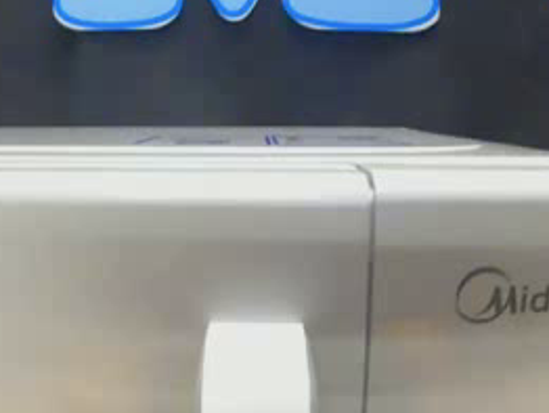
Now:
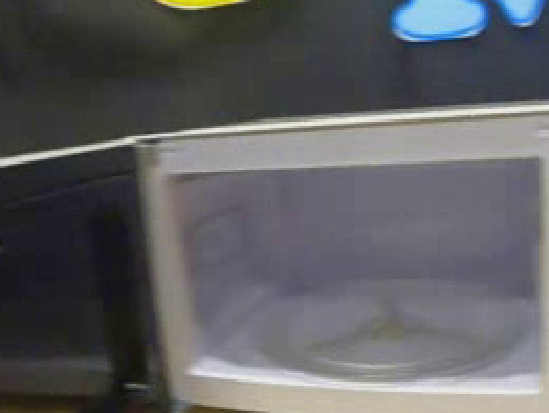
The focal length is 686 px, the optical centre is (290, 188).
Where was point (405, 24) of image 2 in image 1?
[70, 5]
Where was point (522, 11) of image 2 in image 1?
[234, 0]
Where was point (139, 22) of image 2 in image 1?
out of view
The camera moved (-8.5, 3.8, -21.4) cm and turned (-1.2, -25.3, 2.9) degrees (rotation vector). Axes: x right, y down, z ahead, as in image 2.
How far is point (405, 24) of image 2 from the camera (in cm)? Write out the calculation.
In image 1: (70, 5)
Lens distortion: too large to triangulate
Estimated depth: about 77.7 cm
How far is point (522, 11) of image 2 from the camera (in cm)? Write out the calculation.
In image 1: (234, 0)
Lens distortion: too large to triangulate
Estimated depth: about 72.7 cm
